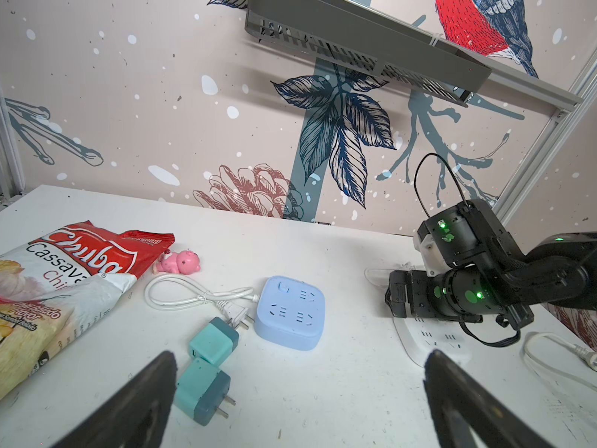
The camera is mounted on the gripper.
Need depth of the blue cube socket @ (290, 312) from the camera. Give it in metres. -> 0.359
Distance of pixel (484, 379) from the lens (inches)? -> 15.4
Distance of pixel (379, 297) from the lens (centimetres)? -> 48.5
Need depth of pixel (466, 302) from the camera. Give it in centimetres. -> 31.0
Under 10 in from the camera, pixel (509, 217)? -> Nope.
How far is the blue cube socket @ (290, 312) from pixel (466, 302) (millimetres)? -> 225
